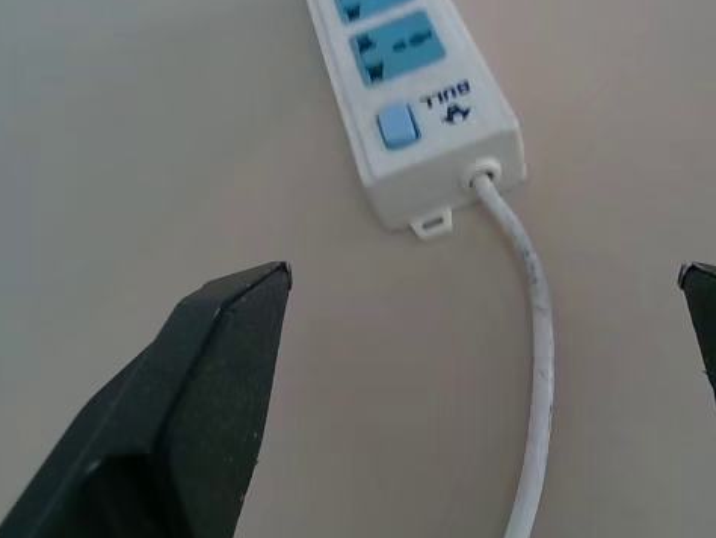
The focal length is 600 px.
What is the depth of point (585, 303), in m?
0.191
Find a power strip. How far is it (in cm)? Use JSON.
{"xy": [429, 118], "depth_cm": 19.6}
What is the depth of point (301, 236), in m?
0.231
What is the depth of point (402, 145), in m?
0.193
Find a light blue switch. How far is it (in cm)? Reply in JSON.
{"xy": [399, 129], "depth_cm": 19.4}
